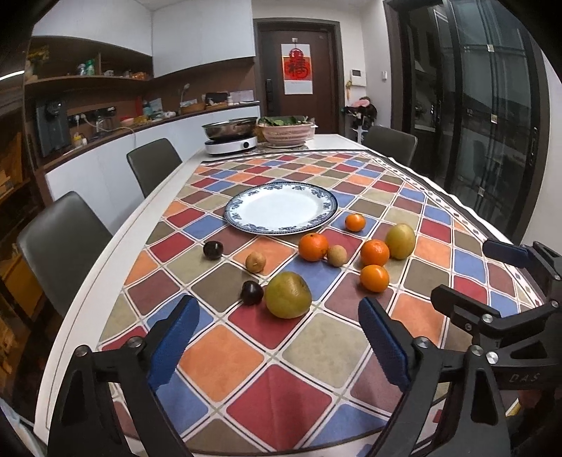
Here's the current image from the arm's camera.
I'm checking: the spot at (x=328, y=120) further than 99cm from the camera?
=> Yes.
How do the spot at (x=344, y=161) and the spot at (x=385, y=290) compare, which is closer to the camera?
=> The spot at (x=385, y=290) is the nearer one.
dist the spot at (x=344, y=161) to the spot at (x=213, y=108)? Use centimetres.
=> ~171.8cm
